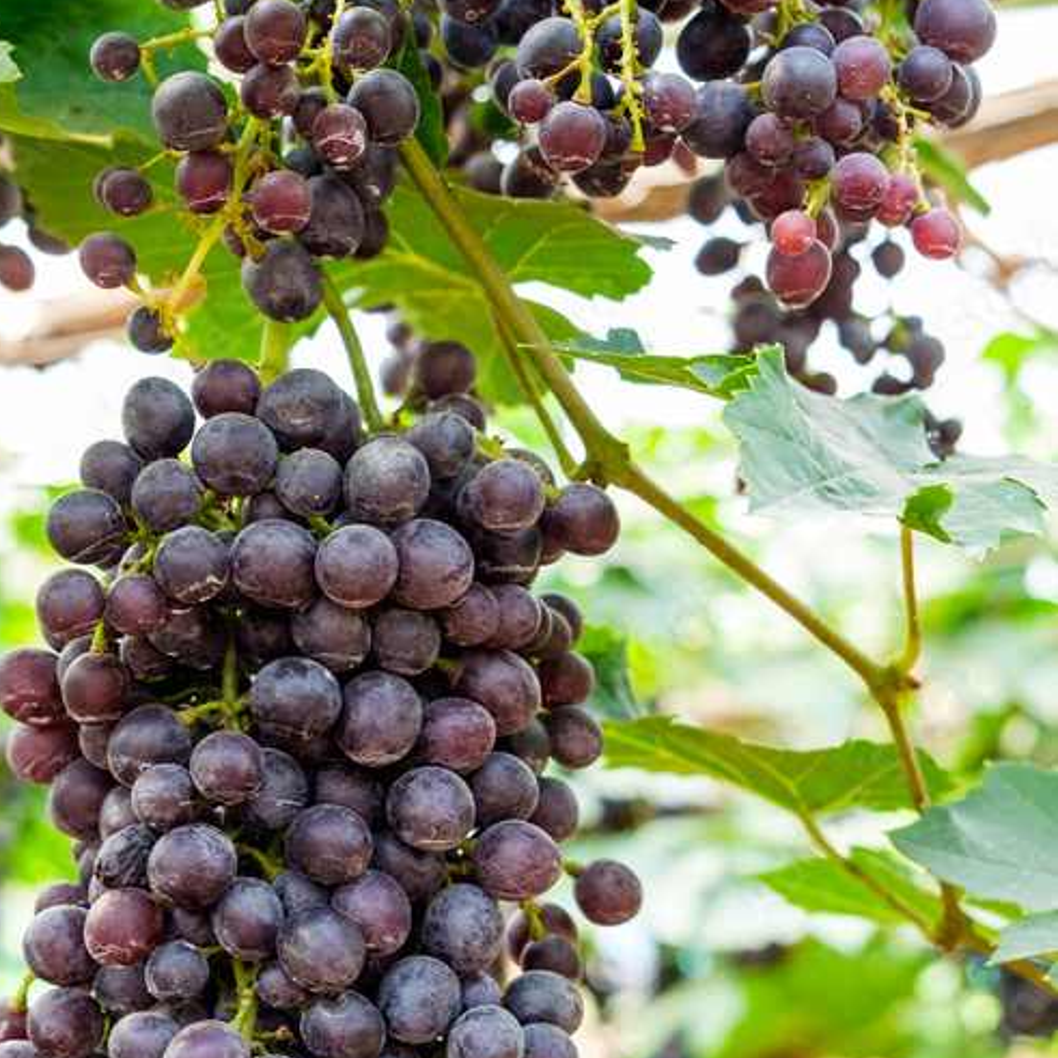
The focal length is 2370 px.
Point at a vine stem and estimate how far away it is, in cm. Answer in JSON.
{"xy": [593, 427], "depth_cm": 65.4}
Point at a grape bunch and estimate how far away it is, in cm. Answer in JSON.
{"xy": [294, 927], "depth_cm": 57.7}
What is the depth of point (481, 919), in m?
0.601
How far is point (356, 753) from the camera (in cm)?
58.9
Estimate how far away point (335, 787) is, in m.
0.596
